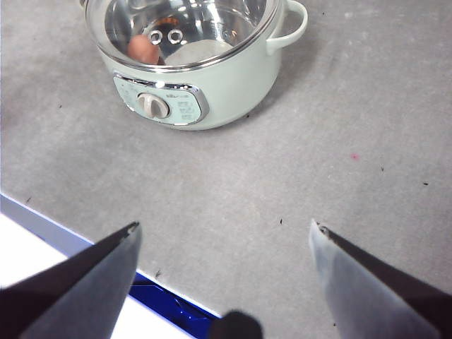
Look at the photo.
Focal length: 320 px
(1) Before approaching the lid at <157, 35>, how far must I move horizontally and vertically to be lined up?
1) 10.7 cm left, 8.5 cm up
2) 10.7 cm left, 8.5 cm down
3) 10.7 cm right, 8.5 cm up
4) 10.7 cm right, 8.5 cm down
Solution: 1)
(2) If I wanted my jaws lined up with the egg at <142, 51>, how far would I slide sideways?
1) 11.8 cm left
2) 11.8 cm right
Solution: 1)
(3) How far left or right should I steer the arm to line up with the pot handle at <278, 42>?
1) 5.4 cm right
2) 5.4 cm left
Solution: 1)
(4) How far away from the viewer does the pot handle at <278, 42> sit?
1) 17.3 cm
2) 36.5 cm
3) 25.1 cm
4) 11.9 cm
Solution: 2)
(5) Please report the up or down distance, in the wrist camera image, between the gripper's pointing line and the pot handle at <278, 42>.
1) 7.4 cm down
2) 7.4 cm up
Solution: 2)
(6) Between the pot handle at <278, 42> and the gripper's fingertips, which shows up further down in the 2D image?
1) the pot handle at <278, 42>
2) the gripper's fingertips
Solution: 2)
